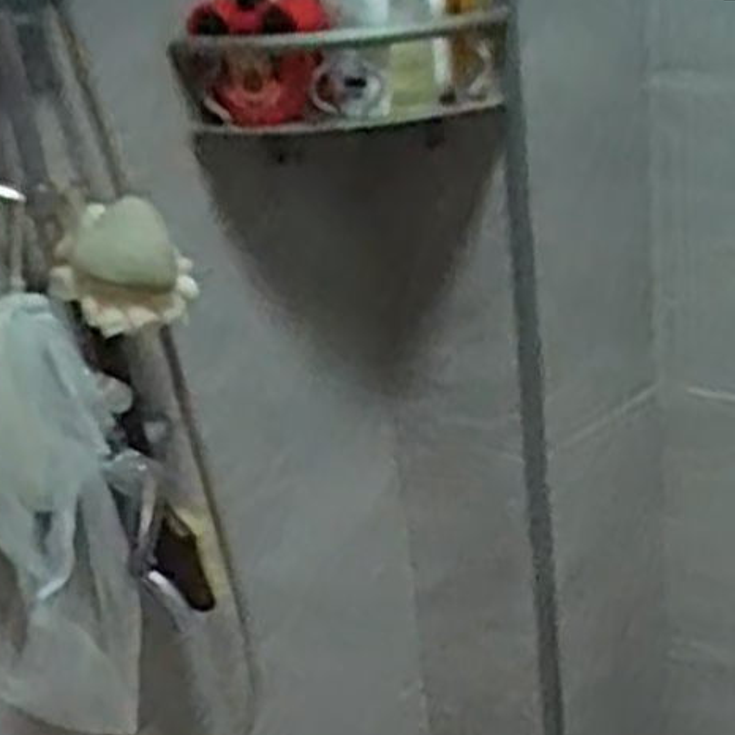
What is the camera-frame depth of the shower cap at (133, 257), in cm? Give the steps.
Opposite edges: (50, 286), (199, 286)
Actual size parallel to the image plane ≈ 14.0 cm
Apparent size = 199 - 50 = 149 px
Focal length ≈ 1260 px
Distance from the camera = focal length * actual size / apparent size = 1260 * 14.0 / 149 = 118.4 cm
